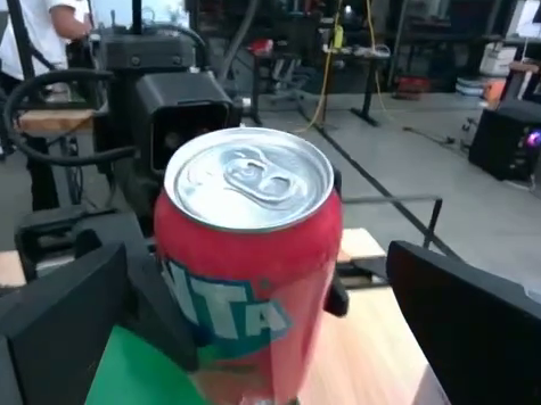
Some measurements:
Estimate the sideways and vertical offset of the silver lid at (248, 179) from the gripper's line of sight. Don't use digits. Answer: left: one centimetre and up: two centimetres
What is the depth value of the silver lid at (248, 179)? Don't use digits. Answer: twelve centimetres
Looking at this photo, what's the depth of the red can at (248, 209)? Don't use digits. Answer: eleven centimetres
